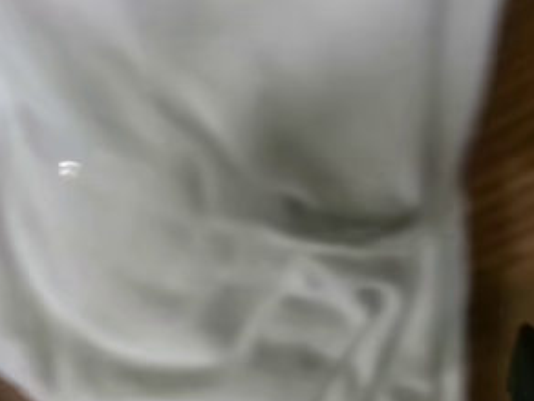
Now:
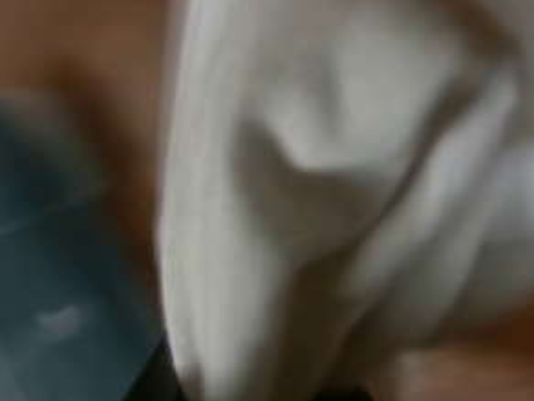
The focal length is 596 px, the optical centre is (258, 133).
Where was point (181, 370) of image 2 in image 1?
on the gripper
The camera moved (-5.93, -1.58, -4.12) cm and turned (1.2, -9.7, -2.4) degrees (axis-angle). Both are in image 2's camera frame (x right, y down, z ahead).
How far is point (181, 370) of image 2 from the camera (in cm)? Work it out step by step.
In image 1: it moves with the camera, so can't triangulate
Depth ≈ 7.4 cm
